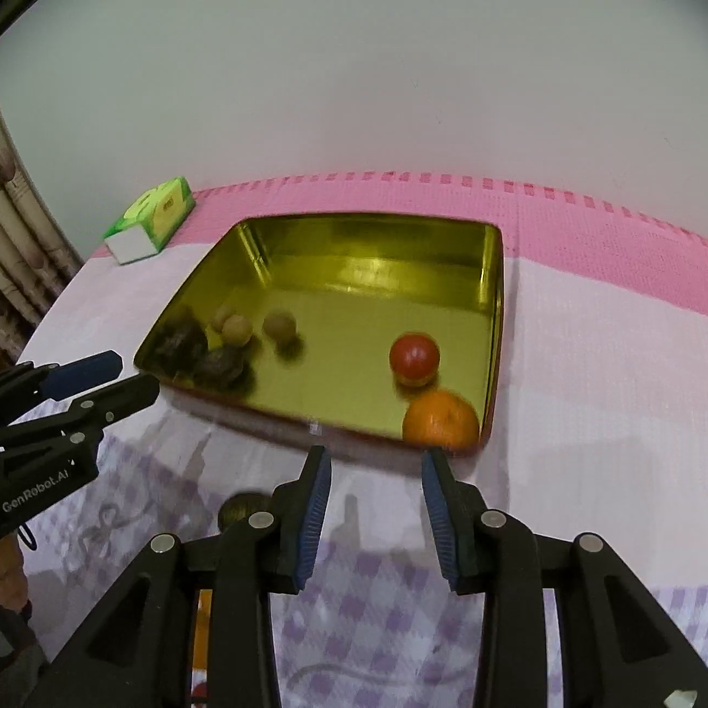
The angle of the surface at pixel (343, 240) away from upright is 1°.
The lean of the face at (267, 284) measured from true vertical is 89°.
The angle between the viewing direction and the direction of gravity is 37°.
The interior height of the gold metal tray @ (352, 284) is 4.4cm.
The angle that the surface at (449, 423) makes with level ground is 11°.
